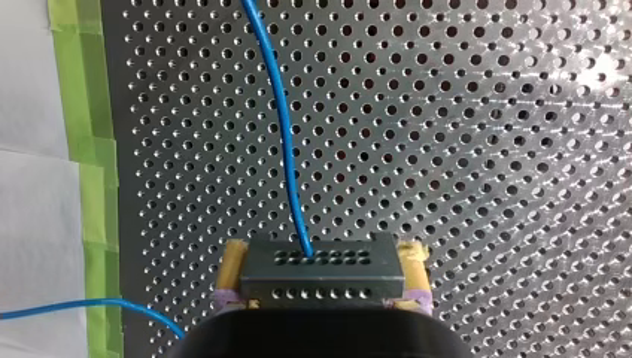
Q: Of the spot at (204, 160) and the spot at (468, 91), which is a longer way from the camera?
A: the spot at (204, 160)
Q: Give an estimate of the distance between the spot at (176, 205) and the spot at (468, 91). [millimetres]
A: 278mm
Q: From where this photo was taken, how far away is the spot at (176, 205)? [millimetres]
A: 427mm
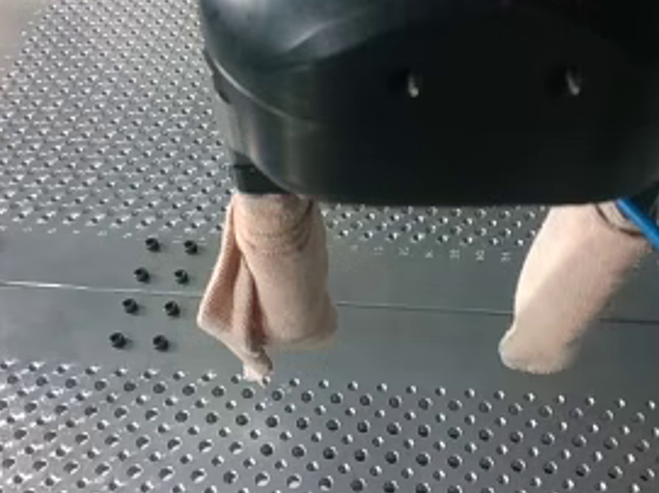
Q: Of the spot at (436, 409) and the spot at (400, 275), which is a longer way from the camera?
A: the spot at (400, 275)
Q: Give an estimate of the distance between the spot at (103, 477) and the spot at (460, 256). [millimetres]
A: 297mm
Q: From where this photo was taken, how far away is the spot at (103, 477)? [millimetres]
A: 468mm
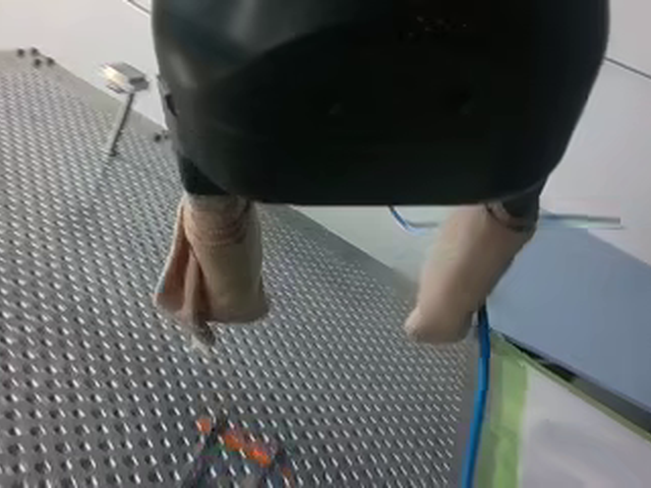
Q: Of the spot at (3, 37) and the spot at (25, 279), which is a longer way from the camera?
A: the spot at (3, 37)
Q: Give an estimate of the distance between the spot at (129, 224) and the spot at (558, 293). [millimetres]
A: 723mm
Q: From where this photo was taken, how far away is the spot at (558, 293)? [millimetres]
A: 1047mm
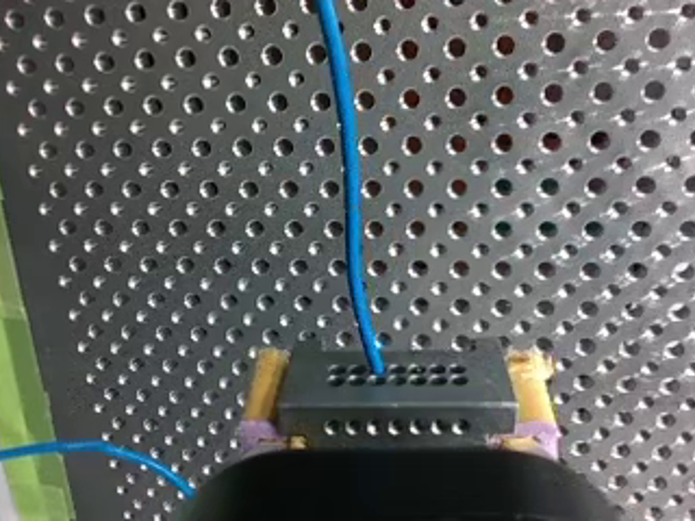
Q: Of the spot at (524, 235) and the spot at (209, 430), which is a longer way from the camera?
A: the spot at (209, 430)
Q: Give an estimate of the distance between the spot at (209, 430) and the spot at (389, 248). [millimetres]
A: 158mm
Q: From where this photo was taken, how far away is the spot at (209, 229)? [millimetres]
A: 332mm
